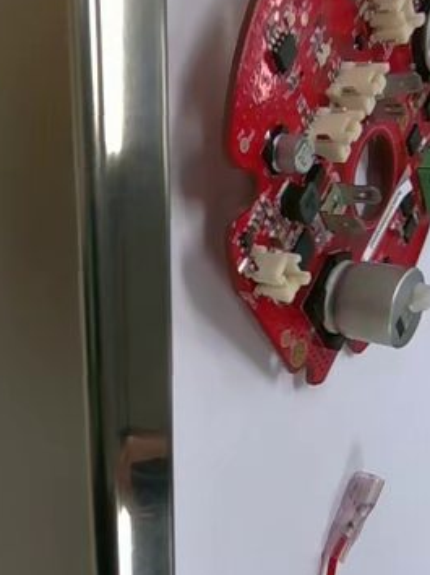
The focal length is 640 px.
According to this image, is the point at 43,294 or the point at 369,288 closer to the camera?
the point at 43,294

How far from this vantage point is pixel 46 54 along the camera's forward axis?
144mm

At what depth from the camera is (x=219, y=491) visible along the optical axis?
18.7 cm

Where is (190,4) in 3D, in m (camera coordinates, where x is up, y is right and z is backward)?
(0.069, -0.006, -0.168)

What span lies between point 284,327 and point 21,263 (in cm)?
7.6

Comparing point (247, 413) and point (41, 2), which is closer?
point (41, 2)

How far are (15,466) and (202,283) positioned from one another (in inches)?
2.72

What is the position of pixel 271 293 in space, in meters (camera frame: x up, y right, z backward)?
(-0.002, 0.014, -0.168)

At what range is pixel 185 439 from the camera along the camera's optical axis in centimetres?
17.6

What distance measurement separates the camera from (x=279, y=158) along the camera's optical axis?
162mm

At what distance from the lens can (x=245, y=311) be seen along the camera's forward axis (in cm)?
18.8

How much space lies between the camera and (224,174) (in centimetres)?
17.8

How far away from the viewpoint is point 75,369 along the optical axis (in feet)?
0.499

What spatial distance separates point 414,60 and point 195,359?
109mm

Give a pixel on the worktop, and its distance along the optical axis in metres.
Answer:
(240,481), 0.193 metres

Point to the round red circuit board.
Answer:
(338, 117)

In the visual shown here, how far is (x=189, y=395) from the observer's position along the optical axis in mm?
176

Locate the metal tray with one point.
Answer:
(130, 260)
